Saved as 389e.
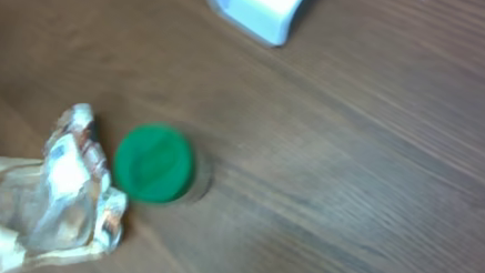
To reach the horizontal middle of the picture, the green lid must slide right.
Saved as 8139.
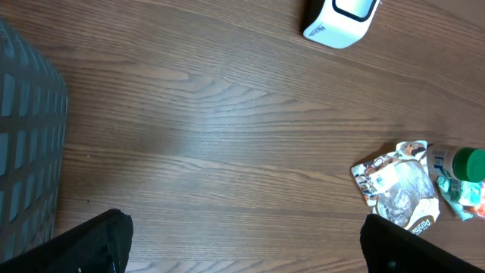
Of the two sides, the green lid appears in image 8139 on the right.
